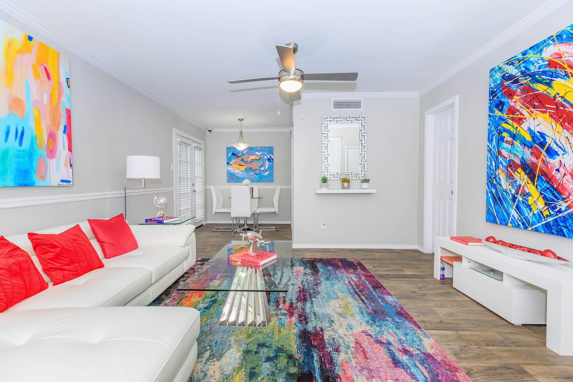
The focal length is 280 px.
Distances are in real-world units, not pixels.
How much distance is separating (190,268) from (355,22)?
3039 millimetres

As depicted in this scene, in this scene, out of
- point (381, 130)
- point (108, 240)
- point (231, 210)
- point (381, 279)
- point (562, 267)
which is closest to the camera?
point (562, 267)

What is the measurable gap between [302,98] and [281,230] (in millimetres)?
3005

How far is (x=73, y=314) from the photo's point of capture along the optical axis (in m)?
1.32

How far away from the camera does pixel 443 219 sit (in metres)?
3.78

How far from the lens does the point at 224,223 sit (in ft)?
23.6

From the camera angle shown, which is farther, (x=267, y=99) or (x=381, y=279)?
(x=267, y=99)

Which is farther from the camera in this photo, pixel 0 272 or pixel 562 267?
pixel 562 267

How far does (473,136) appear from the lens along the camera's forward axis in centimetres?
303

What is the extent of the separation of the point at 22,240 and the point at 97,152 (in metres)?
1.45

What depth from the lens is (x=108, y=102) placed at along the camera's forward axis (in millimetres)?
3324

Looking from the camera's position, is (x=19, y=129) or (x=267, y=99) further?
(x=267, y=99)

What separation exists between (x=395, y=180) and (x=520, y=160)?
79.7 inches

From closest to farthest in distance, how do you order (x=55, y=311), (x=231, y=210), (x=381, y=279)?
(x=55, y=311) < (x=381, y=279) < (x=231, y=210)

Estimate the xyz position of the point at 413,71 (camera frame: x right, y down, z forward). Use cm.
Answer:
(159, -149, 350)

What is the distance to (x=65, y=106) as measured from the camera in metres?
2.63

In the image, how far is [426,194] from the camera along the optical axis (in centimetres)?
408

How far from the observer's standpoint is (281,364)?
1610 millimetres

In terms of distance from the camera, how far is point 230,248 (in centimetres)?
273

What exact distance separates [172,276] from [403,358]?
6.66ft

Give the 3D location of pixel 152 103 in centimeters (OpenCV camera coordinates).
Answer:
(-211, -139, 440)

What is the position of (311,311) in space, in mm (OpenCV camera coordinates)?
(201, 983, 2266)

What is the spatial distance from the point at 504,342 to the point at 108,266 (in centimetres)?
291
